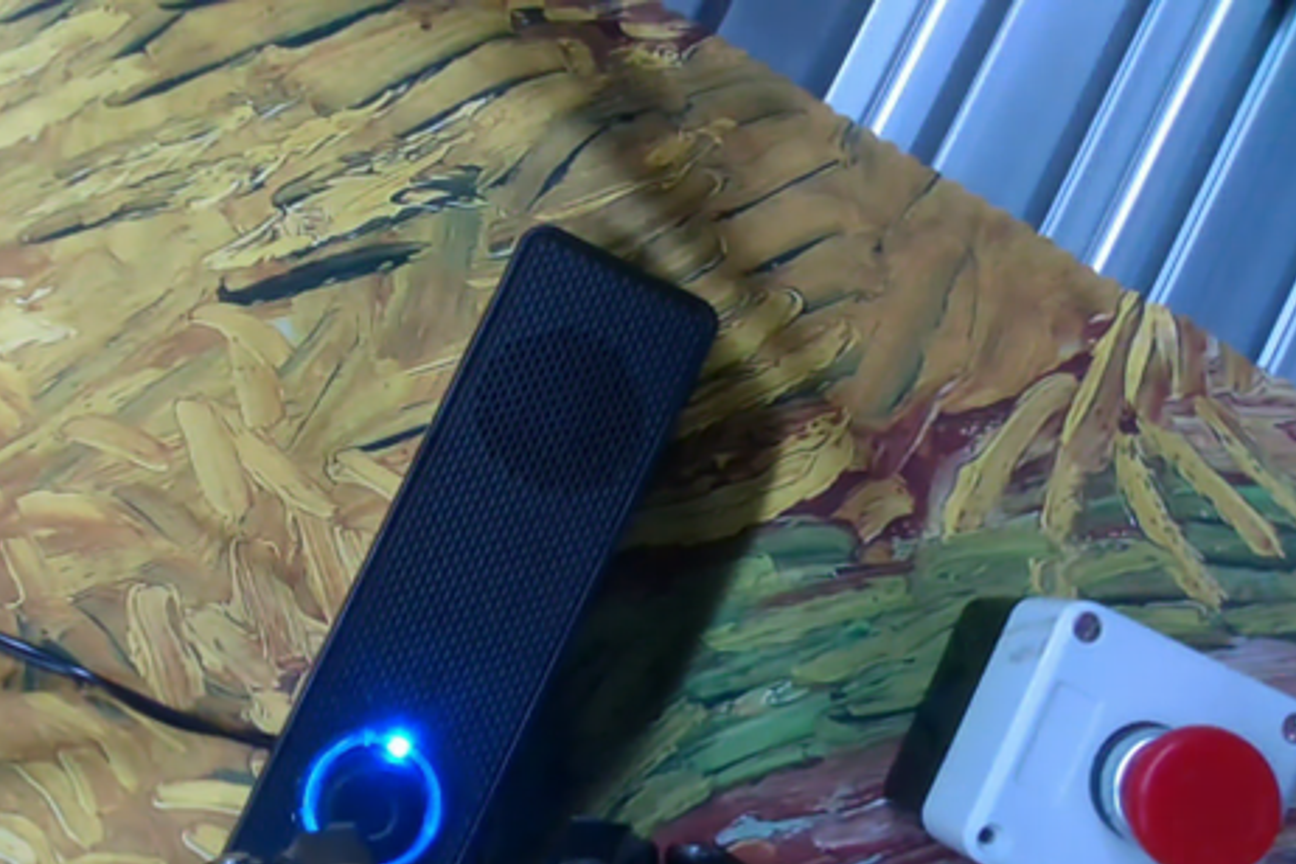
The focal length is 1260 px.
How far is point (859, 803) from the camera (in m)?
0.38
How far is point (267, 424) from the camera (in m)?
0.39
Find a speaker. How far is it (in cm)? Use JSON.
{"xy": [410, 719], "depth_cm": 32.9}
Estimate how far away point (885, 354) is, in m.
0.39
